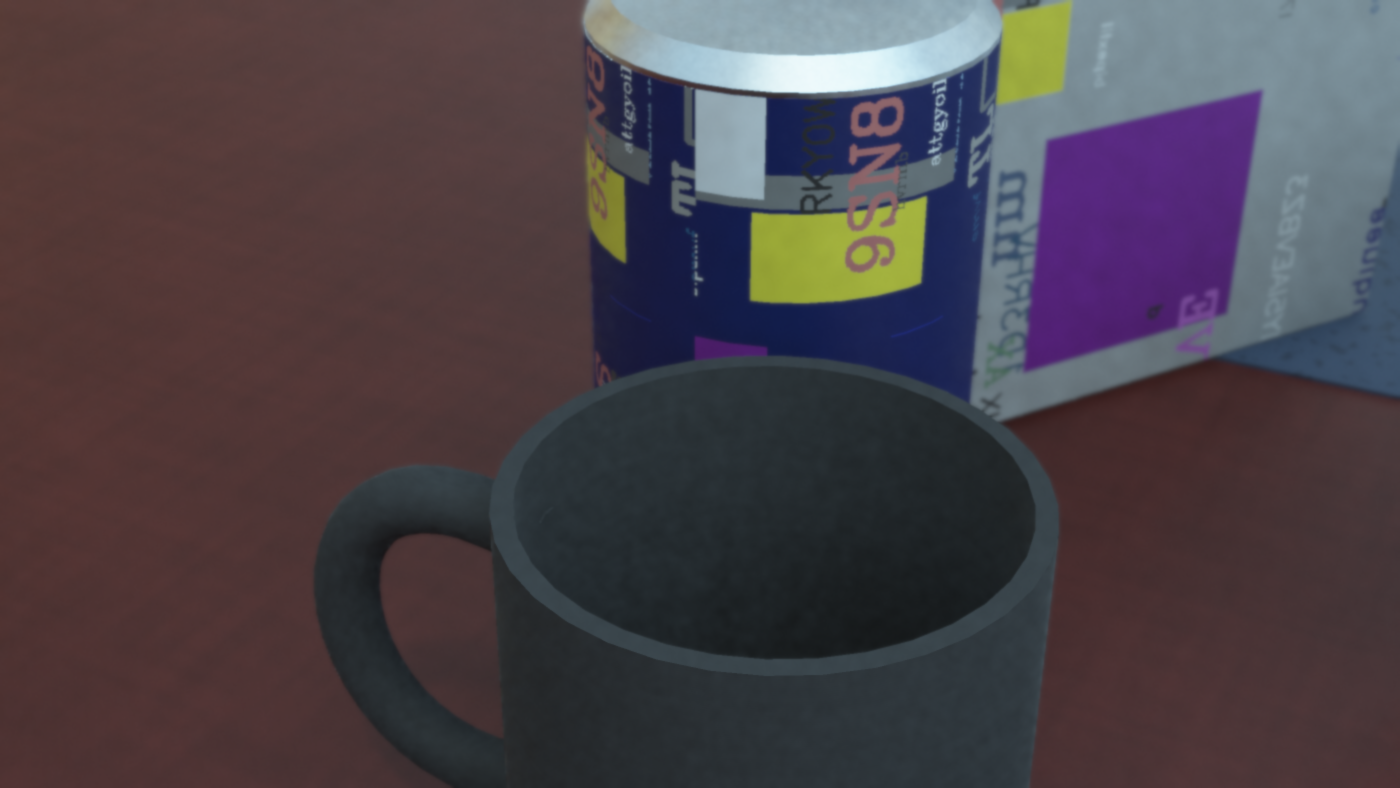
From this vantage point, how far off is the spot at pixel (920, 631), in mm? 295 millimetres
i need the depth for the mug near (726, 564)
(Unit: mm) 300 millimetres
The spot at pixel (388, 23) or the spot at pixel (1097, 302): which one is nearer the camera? the spot at pixel (1097, 302)
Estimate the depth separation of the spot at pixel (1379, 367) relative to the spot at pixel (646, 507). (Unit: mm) 157 millimetres
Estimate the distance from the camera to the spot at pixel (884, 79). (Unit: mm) 281 millimetres
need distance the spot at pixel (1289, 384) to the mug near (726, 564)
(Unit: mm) 194 millimetres
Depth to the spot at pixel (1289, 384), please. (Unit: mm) 441 millimetres
